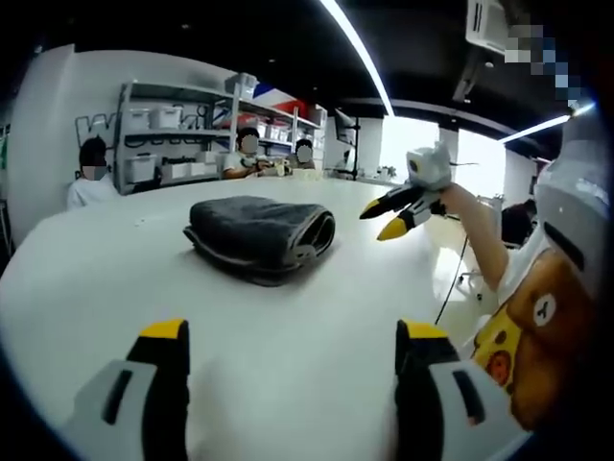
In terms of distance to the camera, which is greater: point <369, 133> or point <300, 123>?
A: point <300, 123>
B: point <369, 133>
B
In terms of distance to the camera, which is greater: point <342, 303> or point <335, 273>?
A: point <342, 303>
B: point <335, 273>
B
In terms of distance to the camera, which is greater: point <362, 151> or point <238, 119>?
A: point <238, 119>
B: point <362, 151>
B
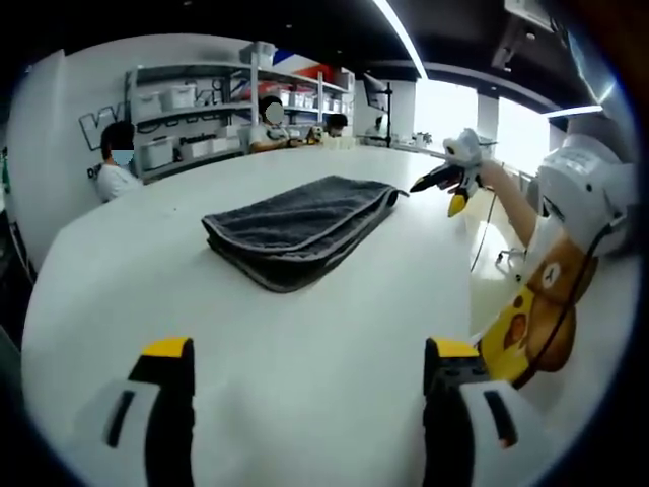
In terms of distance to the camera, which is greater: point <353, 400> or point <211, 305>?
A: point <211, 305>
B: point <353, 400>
A
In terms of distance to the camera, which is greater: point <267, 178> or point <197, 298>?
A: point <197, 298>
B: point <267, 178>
B
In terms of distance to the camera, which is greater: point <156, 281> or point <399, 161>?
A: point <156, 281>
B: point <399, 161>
B
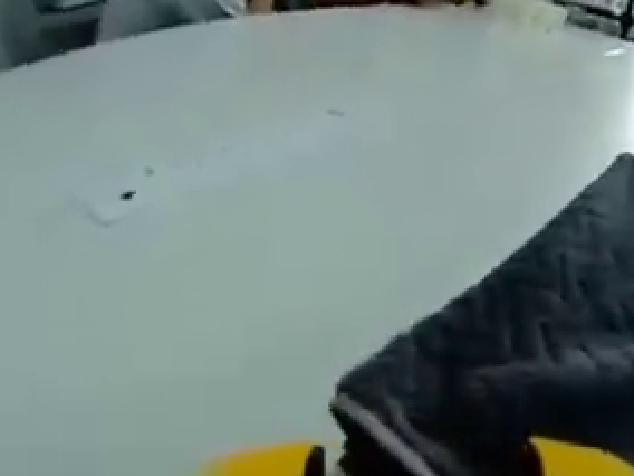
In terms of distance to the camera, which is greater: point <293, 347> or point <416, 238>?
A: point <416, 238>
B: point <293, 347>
A
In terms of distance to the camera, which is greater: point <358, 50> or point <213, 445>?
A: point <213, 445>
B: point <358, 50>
B
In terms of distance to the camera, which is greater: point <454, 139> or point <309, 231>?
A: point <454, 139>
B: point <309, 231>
A
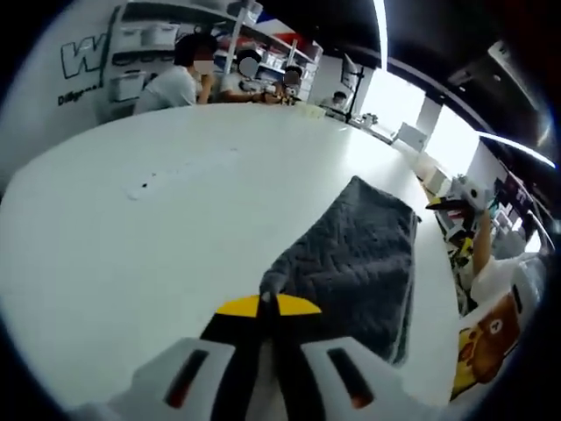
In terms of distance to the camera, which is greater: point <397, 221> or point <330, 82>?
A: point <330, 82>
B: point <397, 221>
A
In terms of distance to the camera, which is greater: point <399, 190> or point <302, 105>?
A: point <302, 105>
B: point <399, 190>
A
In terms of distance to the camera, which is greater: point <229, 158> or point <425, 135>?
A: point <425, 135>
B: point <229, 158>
A
